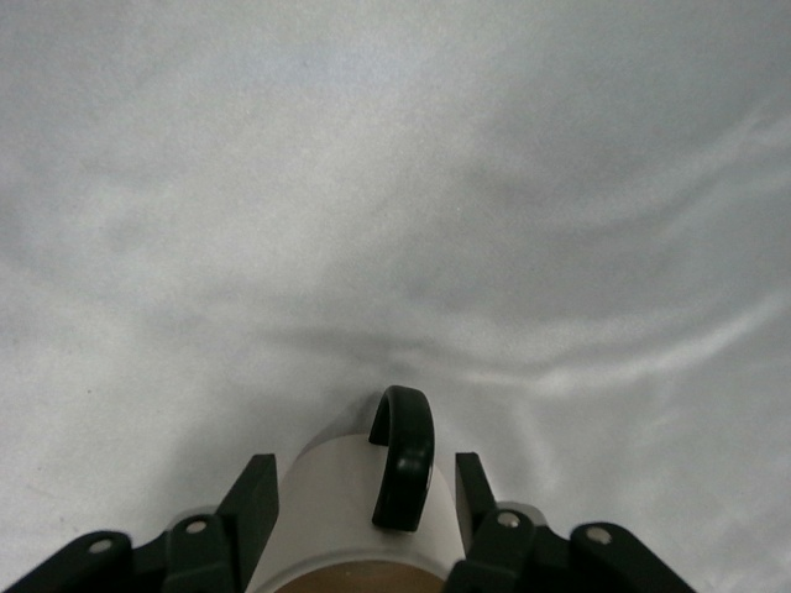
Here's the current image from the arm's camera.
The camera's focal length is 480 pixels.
**Question:** left or right to line up w/ the black handle near (x=402, y=429)? Reply in plain English.
**Answer:** Confirmed: right.

**Question:** Is the gripper going to be short of the cloth near (x=278, y=210) even after moving 30 millimetres in the direction it points?
**Answer:** yep

**Question:** Exercise: find the lateral displacement from the fingertips to the cloth near (x=278, y=210). Report lengths in millimetres. Reply in plain English.
**Answer:** Roughly 39 millimetres left.

**Question:** wrist camera vertical offset from the tool axis to the black handle near (x=402, y=429)
Report lengths in millimetres. Reply in plain English.
**Answer:** Moving 19 millimetres up aligns it.

